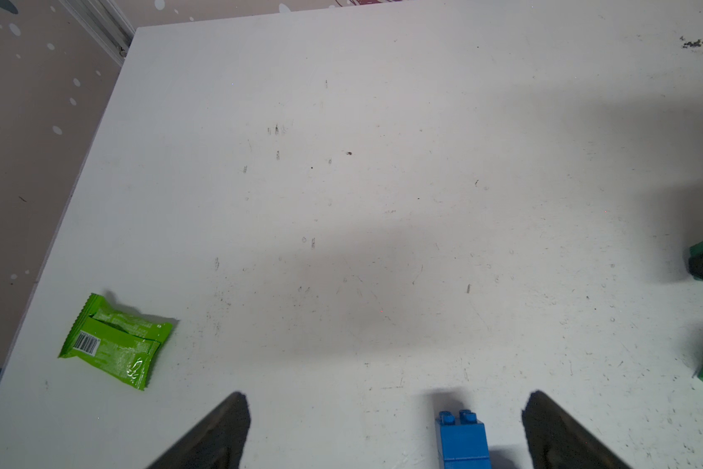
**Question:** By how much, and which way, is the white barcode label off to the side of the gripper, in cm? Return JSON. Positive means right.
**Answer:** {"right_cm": -26}

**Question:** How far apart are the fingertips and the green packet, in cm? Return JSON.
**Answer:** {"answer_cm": 28}

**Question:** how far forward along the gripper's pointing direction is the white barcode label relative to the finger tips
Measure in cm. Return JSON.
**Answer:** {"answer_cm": 12}

